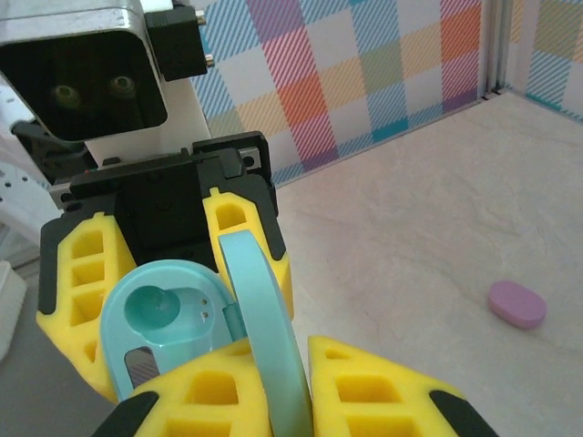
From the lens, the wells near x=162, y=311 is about 11cm away.
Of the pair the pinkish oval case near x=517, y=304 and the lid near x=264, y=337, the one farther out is the pinkish oval case.
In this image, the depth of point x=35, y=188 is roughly 40cm.
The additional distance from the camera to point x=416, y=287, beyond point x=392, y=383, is 41cm.
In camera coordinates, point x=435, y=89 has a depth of 79cm.
